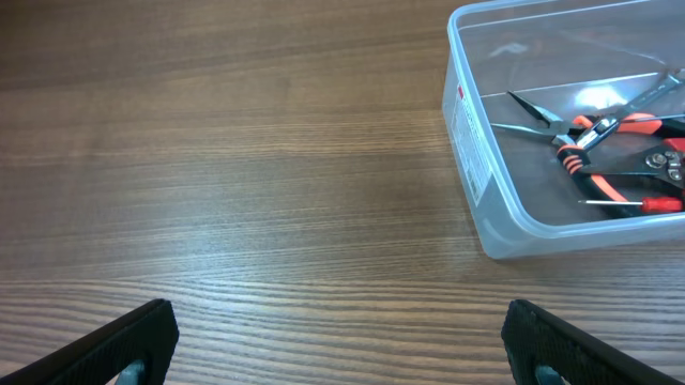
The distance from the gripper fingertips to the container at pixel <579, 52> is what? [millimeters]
About 341 millimeters

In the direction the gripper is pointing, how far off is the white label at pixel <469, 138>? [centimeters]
About 17.3 centimeters

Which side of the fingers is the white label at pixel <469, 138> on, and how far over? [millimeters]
Right 92 millimeters

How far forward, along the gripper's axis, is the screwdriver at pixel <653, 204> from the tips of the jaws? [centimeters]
About 16.3 centimeters

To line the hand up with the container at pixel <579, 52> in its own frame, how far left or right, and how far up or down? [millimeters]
Right 212 millimeters, up 50 millimeters

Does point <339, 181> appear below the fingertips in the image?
No

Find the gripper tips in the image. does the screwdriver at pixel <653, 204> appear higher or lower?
Higher

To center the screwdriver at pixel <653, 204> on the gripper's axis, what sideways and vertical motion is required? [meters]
Right 0.238 meters, down 0.051 meters

